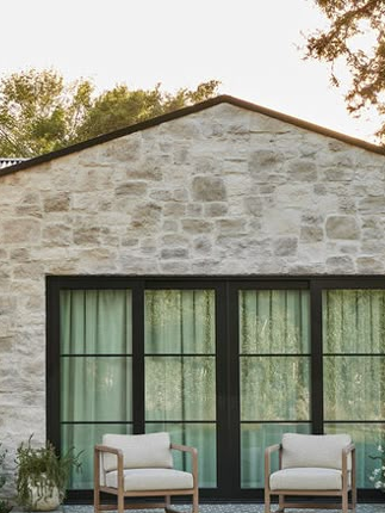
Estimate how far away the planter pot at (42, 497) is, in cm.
949.2
